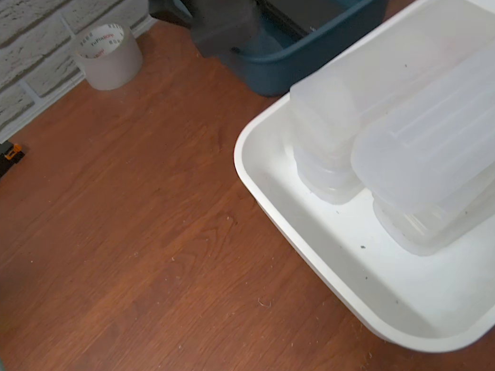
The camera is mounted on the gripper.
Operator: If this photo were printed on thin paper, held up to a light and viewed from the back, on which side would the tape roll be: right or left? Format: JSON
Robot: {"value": "right"}
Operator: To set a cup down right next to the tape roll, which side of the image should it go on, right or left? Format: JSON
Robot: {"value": "left"}
